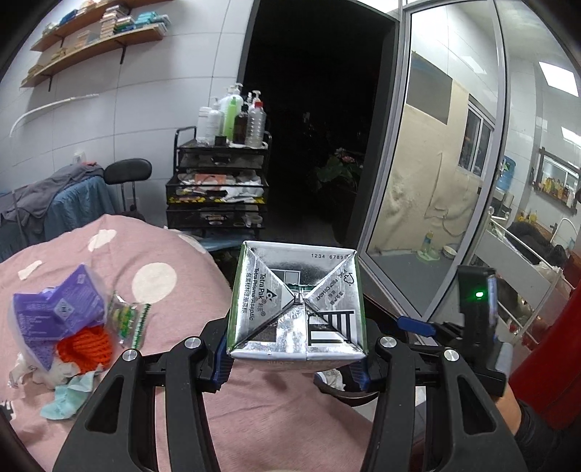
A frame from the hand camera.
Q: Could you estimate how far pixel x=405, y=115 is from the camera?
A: 122.6 centimeters
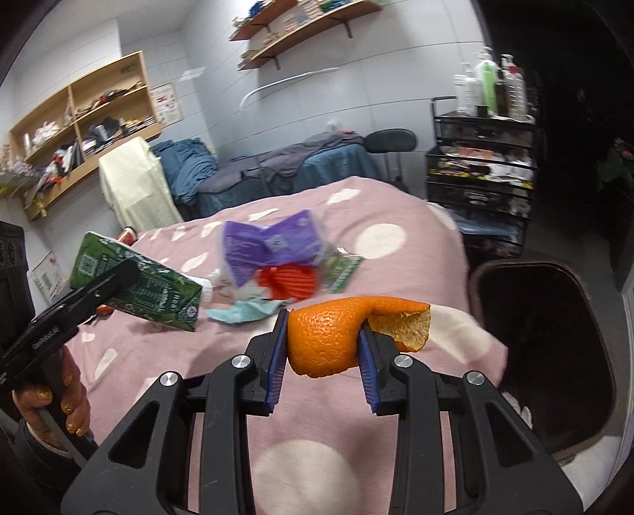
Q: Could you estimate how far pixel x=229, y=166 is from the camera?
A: 202.6 centimeters
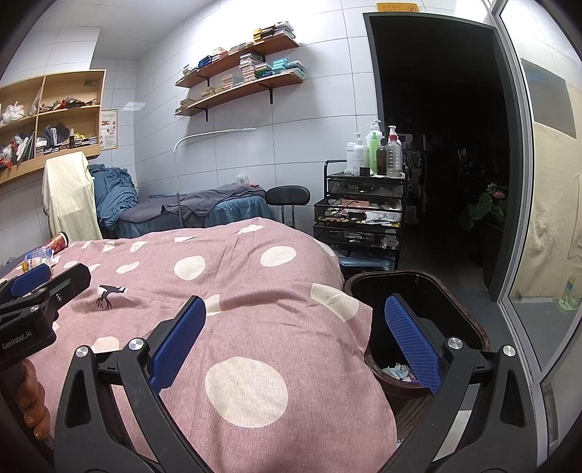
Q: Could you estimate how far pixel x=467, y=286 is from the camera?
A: 141.7 centimeters
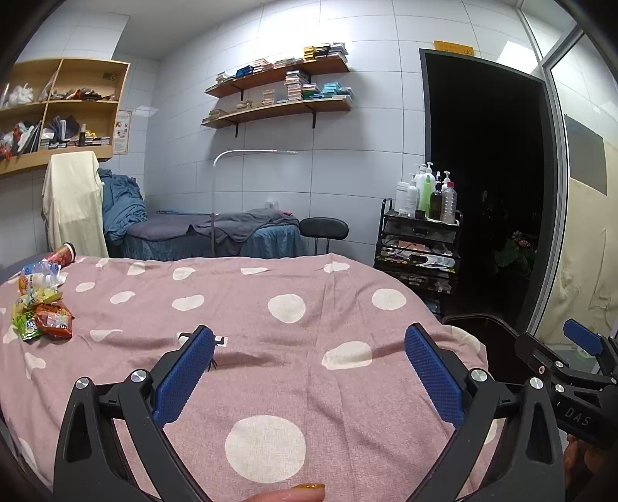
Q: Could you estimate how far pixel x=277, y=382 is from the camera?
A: 22.7 centimeters
